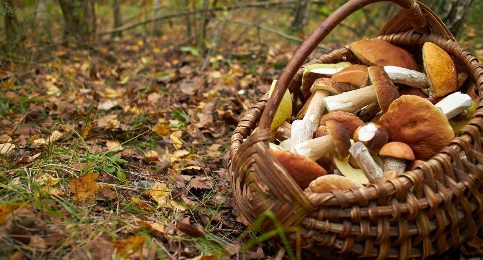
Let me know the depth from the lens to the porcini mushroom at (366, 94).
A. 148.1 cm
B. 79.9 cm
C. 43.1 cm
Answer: B
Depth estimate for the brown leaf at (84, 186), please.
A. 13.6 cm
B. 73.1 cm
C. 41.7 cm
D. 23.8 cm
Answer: B
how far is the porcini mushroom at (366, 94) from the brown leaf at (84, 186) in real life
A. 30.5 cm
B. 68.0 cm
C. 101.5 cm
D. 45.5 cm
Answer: D
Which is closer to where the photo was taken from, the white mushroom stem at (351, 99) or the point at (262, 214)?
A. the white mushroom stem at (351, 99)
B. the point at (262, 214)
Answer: B
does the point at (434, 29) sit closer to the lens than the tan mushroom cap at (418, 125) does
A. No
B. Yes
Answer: A
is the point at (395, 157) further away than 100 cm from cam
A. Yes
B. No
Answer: B
